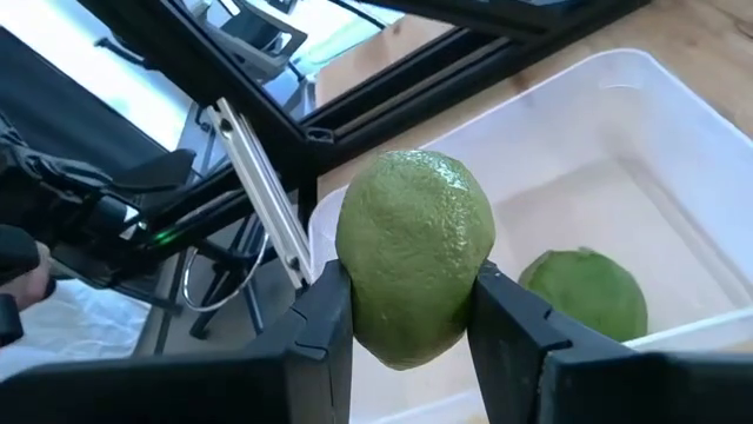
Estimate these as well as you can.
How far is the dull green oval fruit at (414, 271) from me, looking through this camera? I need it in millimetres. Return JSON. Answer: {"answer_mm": 89}
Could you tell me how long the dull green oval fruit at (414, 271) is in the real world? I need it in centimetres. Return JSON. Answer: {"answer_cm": 6}
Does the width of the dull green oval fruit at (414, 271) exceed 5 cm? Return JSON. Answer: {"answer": false}
